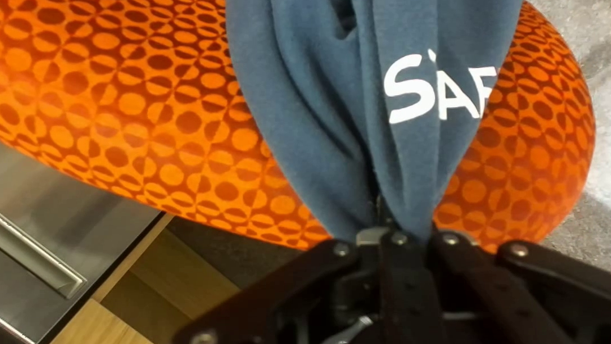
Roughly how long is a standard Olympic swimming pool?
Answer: 50 metres
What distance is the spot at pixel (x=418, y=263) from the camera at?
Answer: 10.7 cm
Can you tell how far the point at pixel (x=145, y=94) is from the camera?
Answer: 18.4 cm
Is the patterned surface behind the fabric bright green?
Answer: No, it's orange.
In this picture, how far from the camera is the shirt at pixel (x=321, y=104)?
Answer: 14.7 cm
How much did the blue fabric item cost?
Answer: Can't tell from the photo.
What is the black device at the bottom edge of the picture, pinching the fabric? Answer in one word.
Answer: Gripper
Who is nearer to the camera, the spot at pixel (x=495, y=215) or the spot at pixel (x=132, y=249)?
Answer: The spot at pixel (x=495, y=215)
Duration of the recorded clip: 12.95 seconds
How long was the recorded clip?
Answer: The recorded clip lasted 12.95 seconds.
